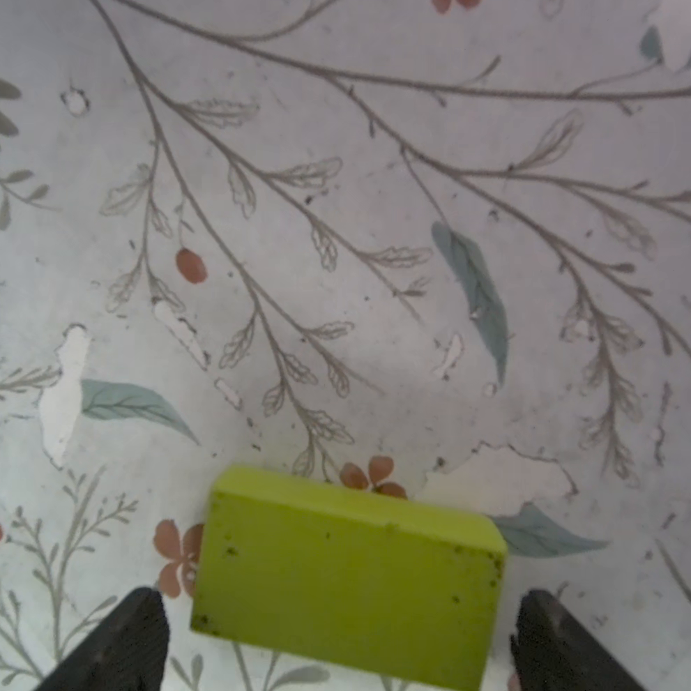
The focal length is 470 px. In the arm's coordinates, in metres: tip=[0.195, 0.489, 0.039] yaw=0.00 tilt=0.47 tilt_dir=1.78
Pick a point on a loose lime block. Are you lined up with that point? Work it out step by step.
Loose lime block: pixel (351, 580)
Spot straight below the gripper: (343, 621)
Error right in the image ≈ 0.001 m
Error up in the image ≈ 0.009 m
Image right, in the arm's axes = (cos(yaw), sin(yaw)) = (cos(0.00), sin(0.00)) = (1.000, 0.000)
Image up, in the arm's axes = (-sin(yaw), cos(yaw)) = (0.000, 1.000)
Move = error right × image right + error up × image up = 0.001 × (1.000, 0.000) + 0.009 × (0.000, 1.000) = (0.001, 0.009) m
New position = tip + move = (0.195, 0.489) + (0.001, 0.009) = (0.196, 0.498) m
Distance to move = √(0.001² + 0.009²) = 0.009 m
Lined up (within 0.02 m)? 0.009 < 0.02, so yes
